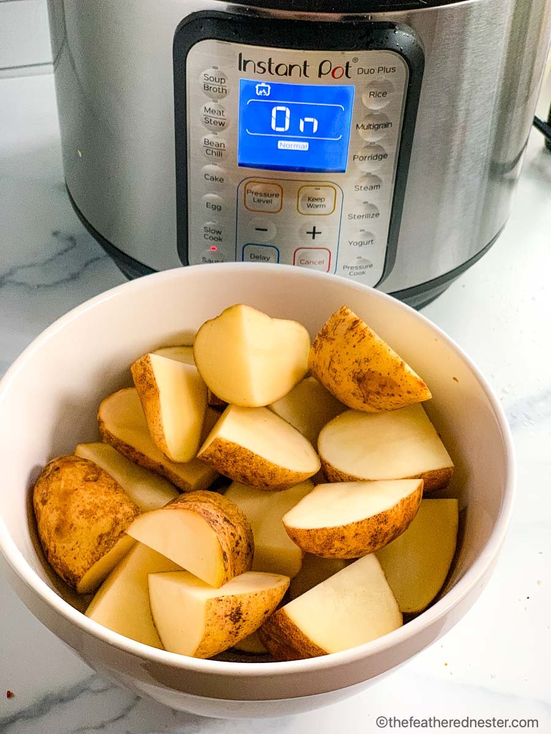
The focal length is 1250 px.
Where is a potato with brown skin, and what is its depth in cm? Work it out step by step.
Pixel: (82, 520)
Opposite edges: (67, 455), (95, 588)
Size in pixels = sqrt((95 - 67)**2 + (588 - 455)**2) = 136 px
True size ~ 6.3 cm
Depth = focal length * true size / size in pixels = 1250 * 6.3 / 136 = 57.9 cm
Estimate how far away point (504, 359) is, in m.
0.794
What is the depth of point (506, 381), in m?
0.780
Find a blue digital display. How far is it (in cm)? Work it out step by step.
Pixel: (294, 126)
Opposite edges: (239, 123), (349, 128)
Size in pixels = sqrt((349 - 239)**2 + (128 - 123)**2) = 110 px
True size ~ 5.6 cm
Depth = focal length * true size / size in pixels = 1250 * 5.6 / 110 = 63.6 cm
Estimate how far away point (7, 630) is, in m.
0.634
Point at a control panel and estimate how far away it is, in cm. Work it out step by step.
Pixel: (293, 155)
Opposite edges: (269, 48), (317, 268)
Size in pixels = sqrt((317 - 269)**2 + (268 - 48)**2) = 225 px
True size ~ 11.7 cm
Depth = focal length * true size / size in pixels = 1250 * 11.7 / 225 = 65.0 cm
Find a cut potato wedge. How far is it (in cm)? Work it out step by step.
Pixel: (210, 609)
Opposite edges: (153, 618), (281, 597)
Size in pixels = sqrt((281 - 153)**2 + (618 - 597)**2) = 130 px
True size ~ 5.6 cm
Depth = focal length * true size / size in pixels = 1250 * 5.6 / 130 = 53.8 cm
